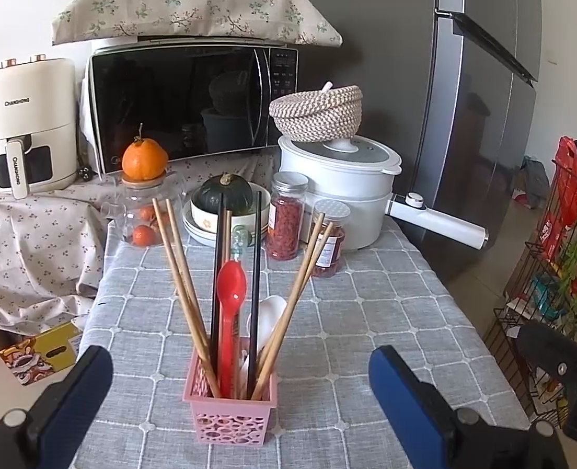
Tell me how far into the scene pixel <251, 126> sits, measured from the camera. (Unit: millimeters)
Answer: About 694 mm from the camera.
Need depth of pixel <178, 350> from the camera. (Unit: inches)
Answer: Its depth is about 14.7 in.
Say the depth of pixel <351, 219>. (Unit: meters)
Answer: I'd say 0.551 m.
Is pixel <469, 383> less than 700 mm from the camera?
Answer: Yes.
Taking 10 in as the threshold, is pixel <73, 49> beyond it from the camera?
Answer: Yes.
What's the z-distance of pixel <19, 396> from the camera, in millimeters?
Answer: Maybe 491 mm.
